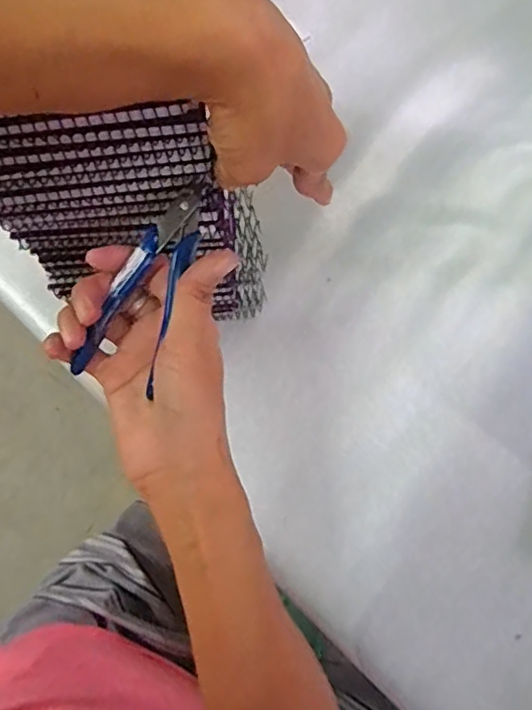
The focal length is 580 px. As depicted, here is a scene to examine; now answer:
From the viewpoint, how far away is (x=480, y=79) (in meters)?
0.60

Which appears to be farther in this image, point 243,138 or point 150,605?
point 150,605

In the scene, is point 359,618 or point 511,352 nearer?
point 359,618

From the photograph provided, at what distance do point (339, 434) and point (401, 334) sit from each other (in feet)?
0.34

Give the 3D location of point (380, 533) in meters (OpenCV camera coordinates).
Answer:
(0.085, 0.130, 0.439)

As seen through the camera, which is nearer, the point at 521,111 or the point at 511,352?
the point at 511,352

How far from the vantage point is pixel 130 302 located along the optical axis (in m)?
0.34

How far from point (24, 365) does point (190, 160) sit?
4.110 feet

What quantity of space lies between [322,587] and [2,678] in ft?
0.83

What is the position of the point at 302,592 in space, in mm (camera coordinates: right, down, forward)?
(26, 167, 428)

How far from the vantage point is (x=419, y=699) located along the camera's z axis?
39.7cm

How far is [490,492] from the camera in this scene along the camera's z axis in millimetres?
445

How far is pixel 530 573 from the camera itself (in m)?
0.42

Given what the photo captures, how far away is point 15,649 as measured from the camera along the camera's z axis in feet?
1.65

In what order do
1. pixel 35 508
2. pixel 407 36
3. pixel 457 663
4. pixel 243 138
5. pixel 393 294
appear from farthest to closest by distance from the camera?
pixel 35 508 → pixel 407 36 → pixel 393 294 → pixel 457 663 → pixel 243 138

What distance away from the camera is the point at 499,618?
415 mm

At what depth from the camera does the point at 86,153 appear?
0.979ft

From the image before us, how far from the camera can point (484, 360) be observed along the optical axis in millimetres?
486

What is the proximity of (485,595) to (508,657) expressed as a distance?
0.04m

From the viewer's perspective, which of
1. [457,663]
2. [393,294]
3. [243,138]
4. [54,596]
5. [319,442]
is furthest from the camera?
[54,596]

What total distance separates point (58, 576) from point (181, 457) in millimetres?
394

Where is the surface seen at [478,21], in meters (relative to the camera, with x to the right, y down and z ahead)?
(0.248, -0.388, 0.643)

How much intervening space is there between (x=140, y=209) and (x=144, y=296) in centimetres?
5.7
